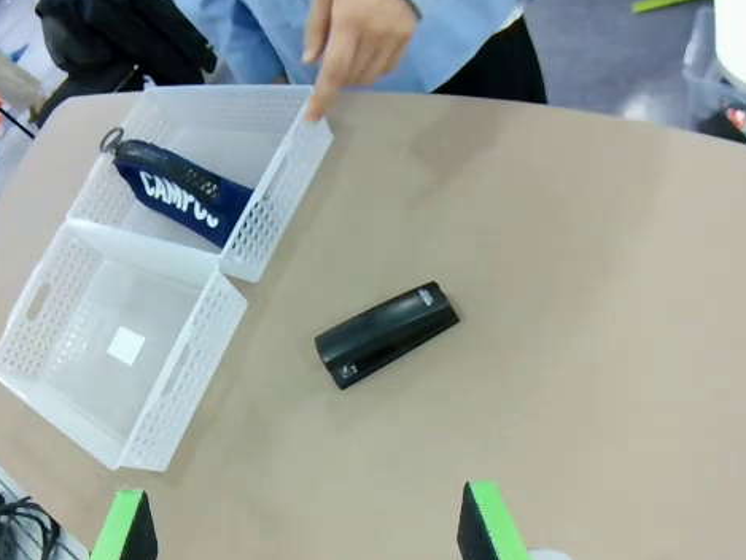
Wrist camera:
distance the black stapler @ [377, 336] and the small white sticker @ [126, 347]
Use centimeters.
Around 32.3 cm, point to point.

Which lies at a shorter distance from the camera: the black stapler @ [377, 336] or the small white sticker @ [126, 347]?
The black stapler is closest.

